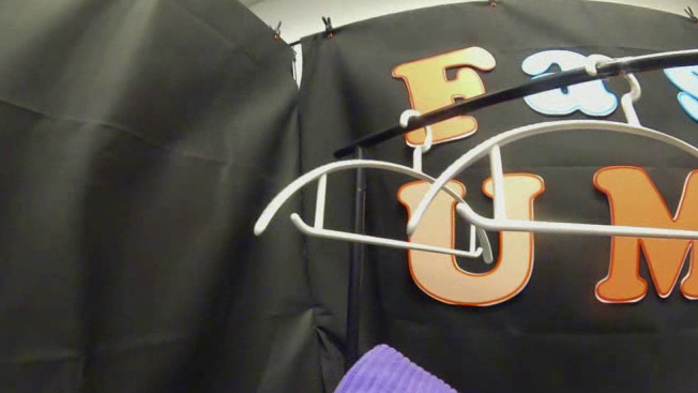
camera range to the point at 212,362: 55 centimetres
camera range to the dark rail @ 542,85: 29 centimetres
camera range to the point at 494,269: 64 centimetres
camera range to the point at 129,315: 43 centimetres
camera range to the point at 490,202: 68 centimetres
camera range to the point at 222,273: 64 centimetres
